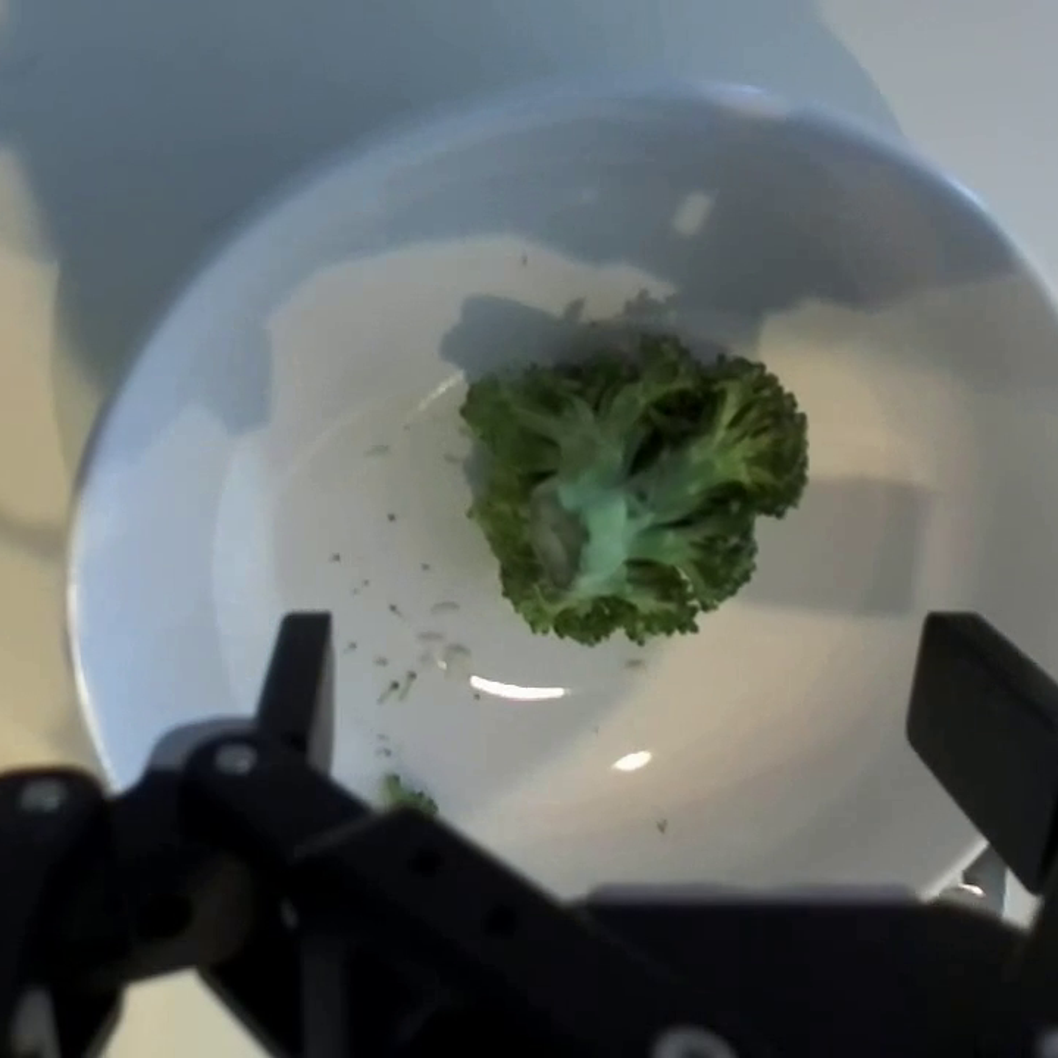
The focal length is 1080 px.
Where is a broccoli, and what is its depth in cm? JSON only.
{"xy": [641, 443], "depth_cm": 20.2}
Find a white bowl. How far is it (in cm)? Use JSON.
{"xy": [491, 232], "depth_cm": 19.8}
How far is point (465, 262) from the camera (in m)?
0.201
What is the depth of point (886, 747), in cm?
22.6
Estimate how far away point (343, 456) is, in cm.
21.7
